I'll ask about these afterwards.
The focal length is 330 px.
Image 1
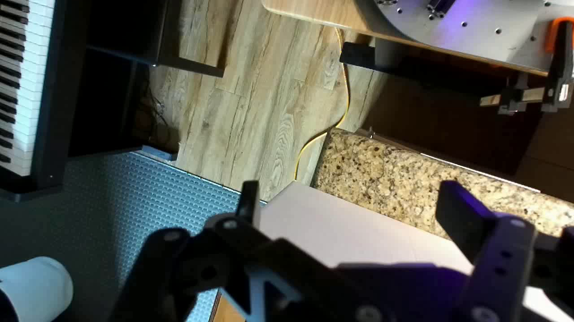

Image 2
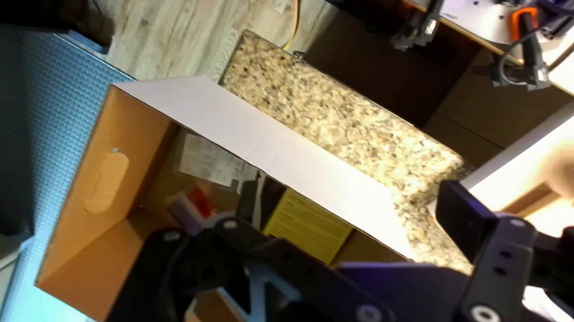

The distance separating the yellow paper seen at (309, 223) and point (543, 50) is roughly 44.1 centimeters.
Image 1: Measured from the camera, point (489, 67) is 117.3 centimeters away.
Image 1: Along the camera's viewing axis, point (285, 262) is 8.9 centimeters out.
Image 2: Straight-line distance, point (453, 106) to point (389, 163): 75.0 centimeters.
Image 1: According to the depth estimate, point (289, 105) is 144.4 centimeters from the camera.
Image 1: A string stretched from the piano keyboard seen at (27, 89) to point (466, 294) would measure 106.3 centimeters.
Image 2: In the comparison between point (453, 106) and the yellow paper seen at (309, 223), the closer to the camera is the yellow paper seen at (309, 223).
